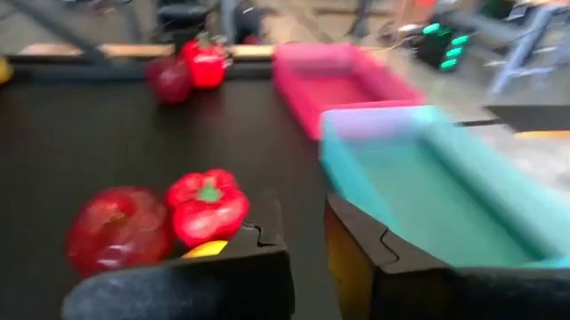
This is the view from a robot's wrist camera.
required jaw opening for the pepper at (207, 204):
6.5 centimeters.
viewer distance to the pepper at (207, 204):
24.7 centimeters.
